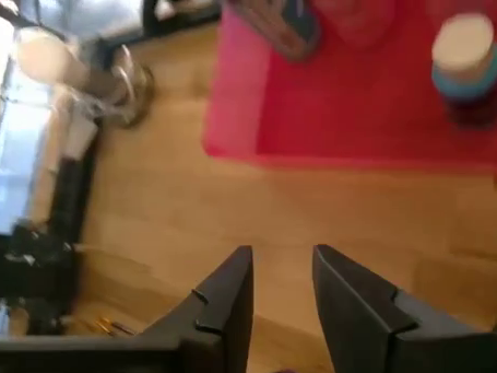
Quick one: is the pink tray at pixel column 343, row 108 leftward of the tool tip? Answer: no
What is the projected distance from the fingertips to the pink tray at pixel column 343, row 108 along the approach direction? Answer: 22.9 cm
